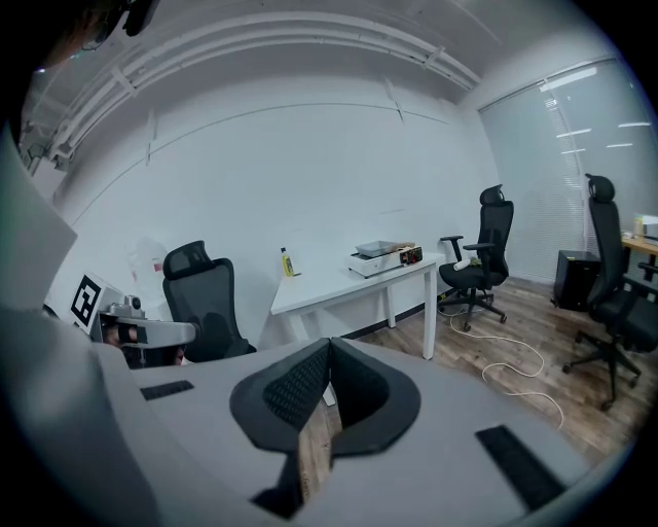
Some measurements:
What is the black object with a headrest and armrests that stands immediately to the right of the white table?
It is an office chair.
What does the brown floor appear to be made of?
Wood or wood-look planks
Is the spot at <388, 264> nearer to the camera than the spot at pixel <422, 320>, or the other way round?
The spot at <388, 264>.
How far is the spot at pixel <240, 295> from me, looking through this camera (cm)?
About 110.3 cm.
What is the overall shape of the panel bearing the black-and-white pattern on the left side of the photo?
The panel appears roughly square.
